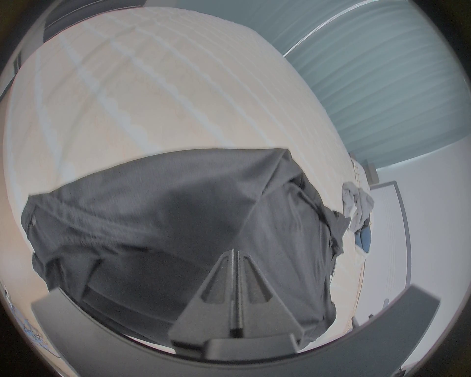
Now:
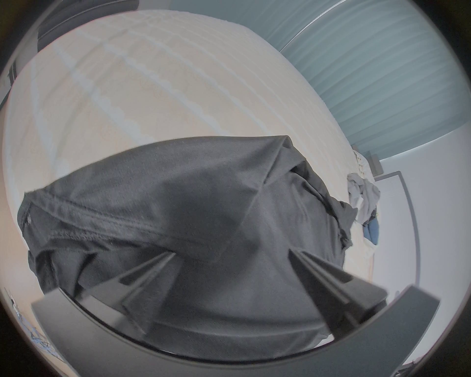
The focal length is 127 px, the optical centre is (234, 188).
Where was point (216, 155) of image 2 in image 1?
[220, 165]
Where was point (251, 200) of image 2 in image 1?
[250, 209]
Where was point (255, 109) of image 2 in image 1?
[258, 118]
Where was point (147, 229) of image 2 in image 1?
[154, 236]
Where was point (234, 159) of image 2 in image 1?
[236, 170]
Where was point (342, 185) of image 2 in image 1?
[337, 194]
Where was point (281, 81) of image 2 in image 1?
[284, 88]
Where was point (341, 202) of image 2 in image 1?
[334, 212]
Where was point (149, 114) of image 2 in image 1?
[156, 121]
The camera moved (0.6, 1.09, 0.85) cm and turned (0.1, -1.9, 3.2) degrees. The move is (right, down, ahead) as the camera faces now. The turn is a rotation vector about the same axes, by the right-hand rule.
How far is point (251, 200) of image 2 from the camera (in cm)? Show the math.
In image 1: (250, 209)
Lens distortion: small
With the camera's turn undone = (250, 209) rotated by (-0.1, 1.9, -3.2) degrees = (255, 208)
Disparity in y = 208 - 200 = 8 px, too small to triangulate
Depth: about 13.6 cm
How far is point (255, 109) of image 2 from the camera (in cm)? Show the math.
In image 1: (258, 118)
Lens distortion: too large to triangulate
Depth: about 20.3 cm
